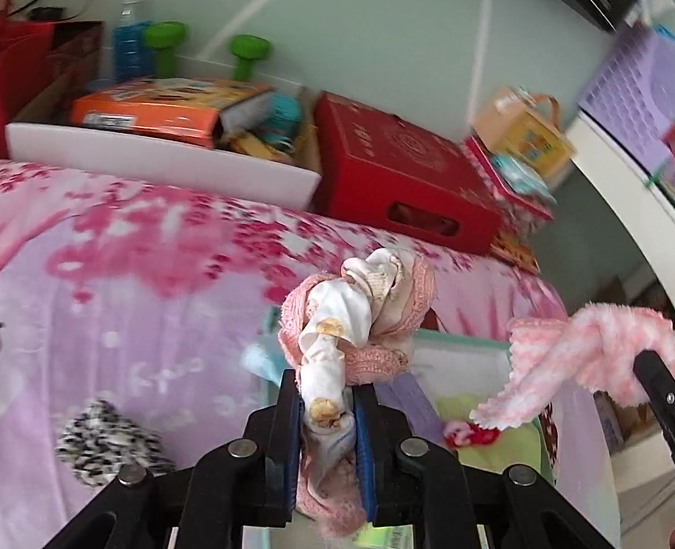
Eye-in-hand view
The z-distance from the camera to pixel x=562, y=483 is 31.0 centimetres.
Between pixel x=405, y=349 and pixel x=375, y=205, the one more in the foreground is pixel x=405, y=349.
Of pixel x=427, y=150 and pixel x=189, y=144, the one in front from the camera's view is pixel x=189, y=144.
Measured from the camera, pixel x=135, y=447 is 16.2 centimetres away.
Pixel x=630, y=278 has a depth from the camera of 139.0 centimetres.
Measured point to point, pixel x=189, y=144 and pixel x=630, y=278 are 198.0 centimetres apart.
